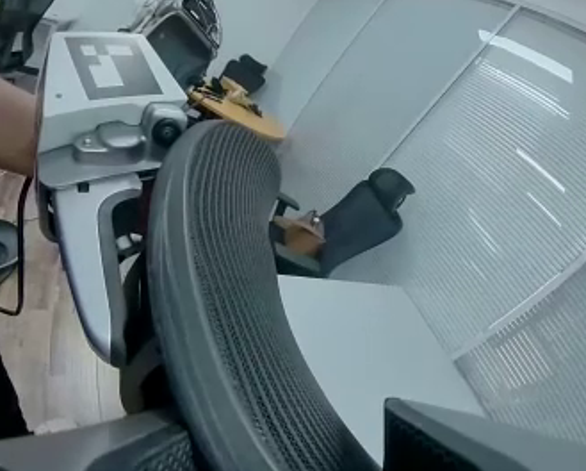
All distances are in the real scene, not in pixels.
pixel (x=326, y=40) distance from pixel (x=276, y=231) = 208.3 cm
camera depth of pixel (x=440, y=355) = 108.6 cm
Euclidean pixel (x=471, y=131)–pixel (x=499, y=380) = 126.3 cm
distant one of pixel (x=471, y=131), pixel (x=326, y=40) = pixel (x=326, y=40)
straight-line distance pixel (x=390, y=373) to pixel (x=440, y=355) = 46.8 cm
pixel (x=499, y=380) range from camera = 91.8 cm
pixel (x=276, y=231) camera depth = 168.2 cm
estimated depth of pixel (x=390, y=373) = 80.7 cm
